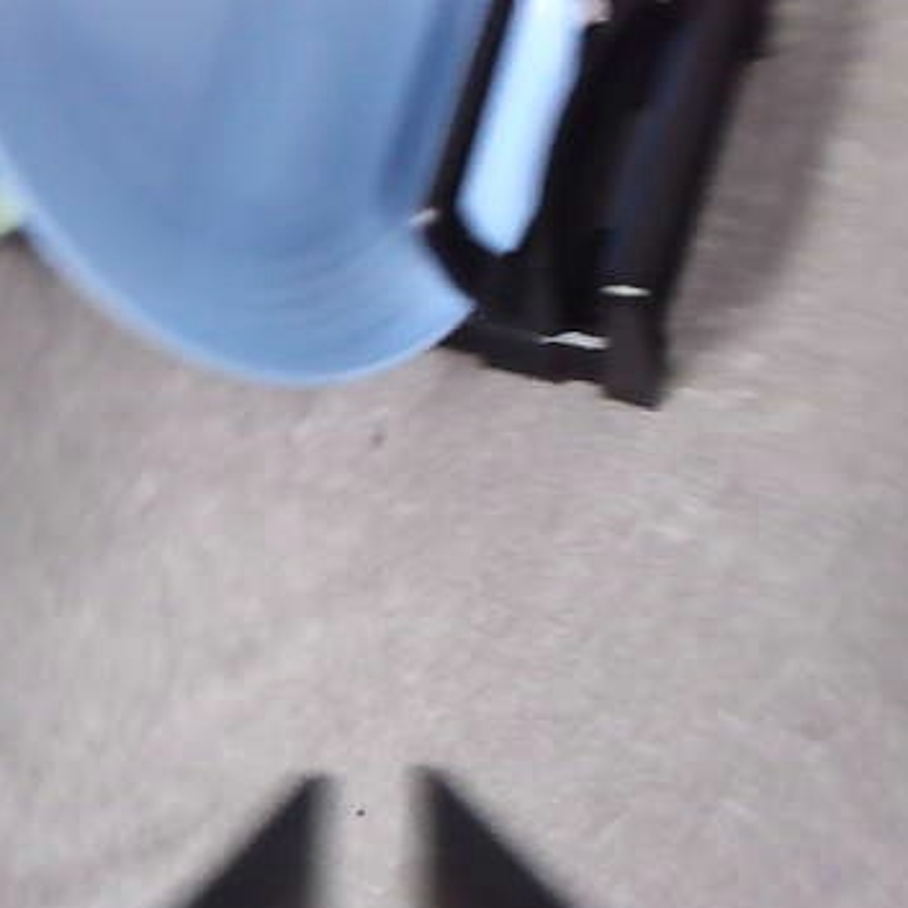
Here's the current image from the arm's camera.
Operator: Along the approach direction, how far is the blue plate at <222, 124> past the fingertips?
Robot: 0.191 metres.
Operator: What planar nudge makes the fingers point straight at the blue plate at <222, 124>?
Robot: 0.035 metres to the left, 0.062 metres up.
